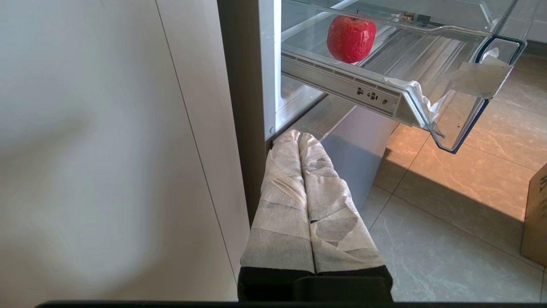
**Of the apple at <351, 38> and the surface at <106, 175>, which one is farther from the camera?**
The apple at <351, 38>.

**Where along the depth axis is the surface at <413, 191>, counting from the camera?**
About 1308 millimeters.

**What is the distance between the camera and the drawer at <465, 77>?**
About 269 millimeters.

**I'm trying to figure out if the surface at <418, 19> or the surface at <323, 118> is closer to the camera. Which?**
The surface at <323, 118>.

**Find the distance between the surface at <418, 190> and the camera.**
About 1311 millimeters.

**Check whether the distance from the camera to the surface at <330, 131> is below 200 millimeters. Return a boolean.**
False

